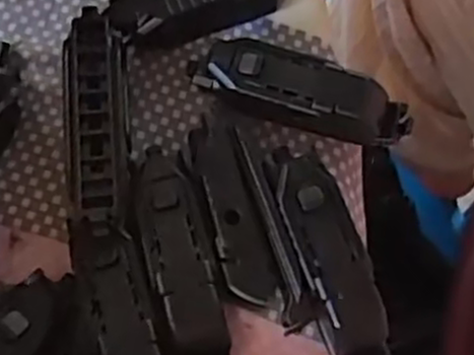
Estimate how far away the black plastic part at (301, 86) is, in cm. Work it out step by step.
Endpoints: (190, 66), (410, 131)
Actual size ≈ 8.2 cm
Size in the image = √((410 - 190)² + (131 - 66)²) = 229 px
Focal length ≈ 770 px
Distance from the camera = focal length × actual size / size in the image = 770 × 8.2 / 229 = 27.6 cm
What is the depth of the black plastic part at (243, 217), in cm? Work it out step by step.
Endpoints: (215, 117), (289, 330)
Actual size ≈ 7.6 cm
Size in the image = √((289 - 215)² + (330 - 117)²) = 225 px
Distance from the camera = focal length × actual size / size in the image = 770 × 7.6 / 225 = 26.0 cm
